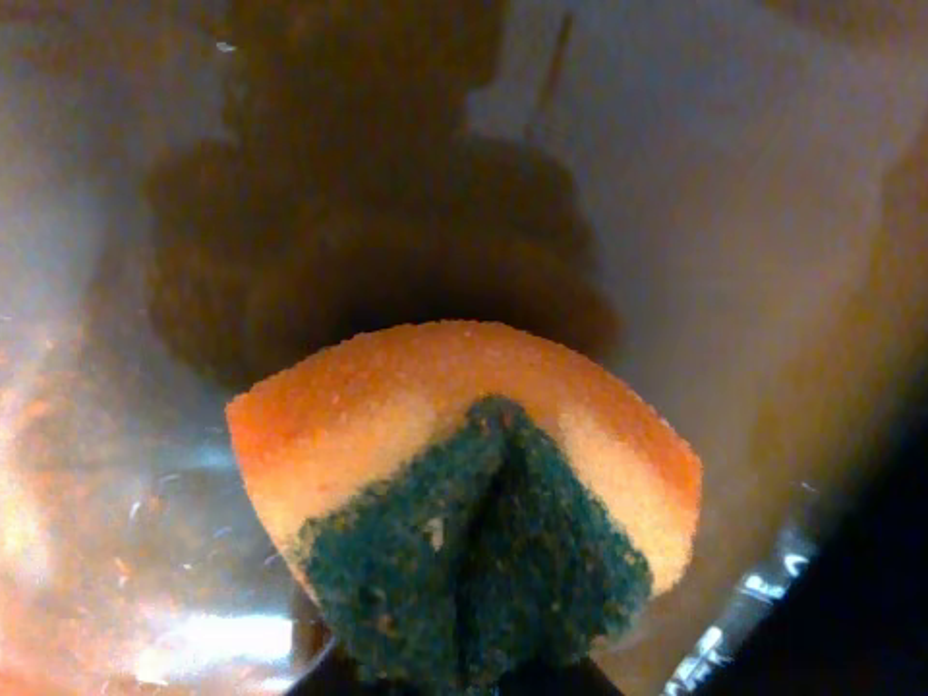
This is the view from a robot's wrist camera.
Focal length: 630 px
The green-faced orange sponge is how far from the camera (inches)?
about 2.5 inches
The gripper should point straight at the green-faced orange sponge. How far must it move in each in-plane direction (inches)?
0.1 inches to the right, then 1.2 inches up
